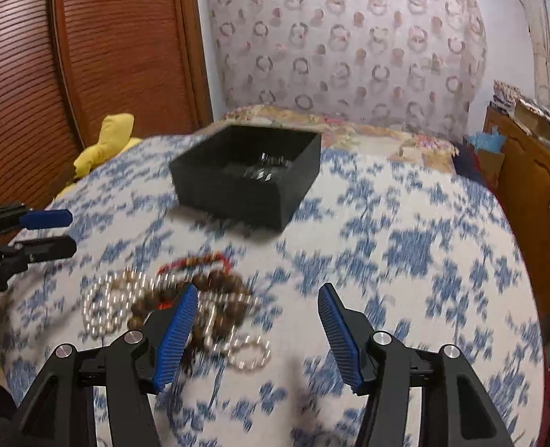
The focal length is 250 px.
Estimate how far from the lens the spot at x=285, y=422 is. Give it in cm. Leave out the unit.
11.1
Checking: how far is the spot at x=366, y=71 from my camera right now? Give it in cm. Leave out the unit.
161.5
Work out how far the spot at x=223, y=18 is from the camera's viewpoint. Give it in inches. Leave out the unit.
64.5
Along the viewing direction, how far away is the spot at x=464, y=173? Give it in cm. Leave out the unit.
86.4
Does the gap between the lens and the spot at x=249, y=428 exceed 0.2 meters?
no
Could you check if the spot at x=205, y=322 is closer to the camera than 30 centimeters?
yes
